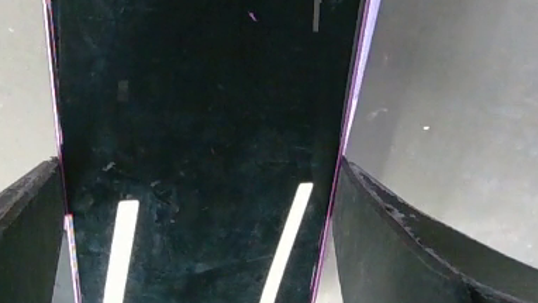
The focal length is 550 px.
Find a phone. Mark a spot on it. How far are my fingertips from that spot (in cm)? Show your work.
Where the fingertips would meet: at (202, 172), depth: about 14.9 cm
Phone: at (209, 37), depth: about 12.2 cm
Ahead = object depth - fingertip depth = 12.2 - 14.9 = -2.7 cm
Right of the fingertips: about 0.2 cm
Down from the fingertips: about -3.3 cm
Straight-line distance = sqrt(ahead^2 + right^2 + down^2) = sqrt((-2.7)^2 + 0.2^2 + (-3.3)^2) = 4.3 cm
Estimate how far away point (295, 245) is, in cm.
14.5
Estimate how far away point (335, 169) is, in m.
0.136
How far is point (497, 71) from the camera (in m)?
0.161
